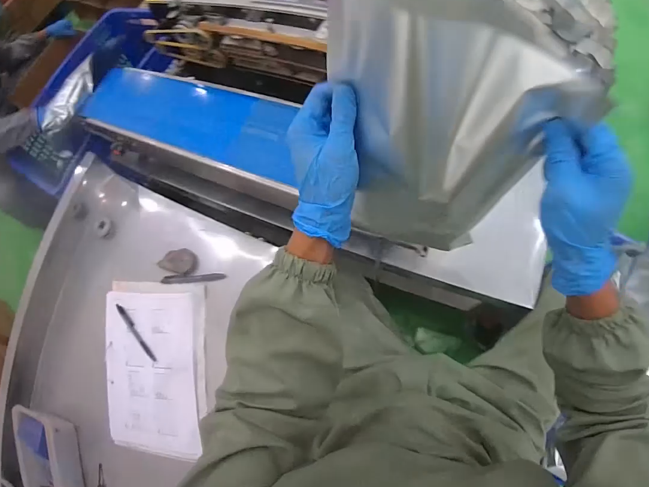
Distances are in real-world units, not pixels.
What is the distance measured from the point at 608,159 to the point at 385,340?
51.7 centimetres

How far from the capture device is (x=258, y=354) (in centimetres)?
34.3

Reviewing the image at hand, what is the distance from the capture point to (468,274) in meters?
0.580

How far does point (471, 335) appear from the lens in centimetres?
97.5

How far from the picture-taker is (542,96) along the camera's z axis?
0.197 metres

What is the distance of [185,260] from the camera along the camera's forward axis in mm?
650

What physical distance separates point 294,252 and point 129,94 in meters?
0.600

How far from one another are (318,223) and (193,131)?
1.336 feet

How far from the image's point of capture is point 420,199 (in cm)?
31.0

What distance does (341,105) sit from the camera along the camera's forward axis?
0.923ft

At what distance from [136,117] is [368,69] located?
1.929ft

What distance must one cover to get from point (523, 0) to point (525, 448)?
3.637 feet

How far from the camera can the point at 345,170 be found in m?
0.296

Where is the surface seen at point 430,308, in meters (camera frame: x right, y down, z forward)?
(0.309, 0.196, 1.053)

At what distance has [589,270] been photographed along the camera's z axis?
0.224 m

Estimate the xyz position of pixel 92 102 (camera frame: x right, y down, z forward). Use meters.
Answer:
(-0.546, -0.299, 0.676)

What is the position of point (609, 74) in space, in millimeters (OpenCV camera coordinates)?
(748, -446, 682)
